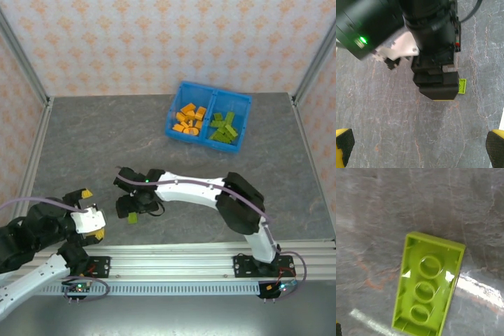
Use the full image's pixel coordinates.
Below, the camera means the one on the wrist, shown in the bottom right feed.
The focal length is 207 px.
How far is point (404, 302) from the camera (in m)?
0.132
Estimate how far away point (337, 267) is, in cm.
15.1
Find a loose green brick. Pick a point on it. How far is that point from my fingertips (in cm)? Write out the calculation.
Where the fingertips would meet: pixel (424, 329), depth ≈ 9.3 cm
Loose green brick: pixel (426, 287), depth ≈ 12.3 cm
Forward = object depth − fingertip depth = 12.3 − 9.3 = 3.0 cm
Right of the fingertips ≈ 0.1 cm
Down from the fingertips ≈ -1.4 cm
Total distance = √(forward² + right² + down²) = √(3.0² + 0.1² + (-1.4)²) = 3.3 cm
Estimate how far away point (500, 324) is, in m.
0.123
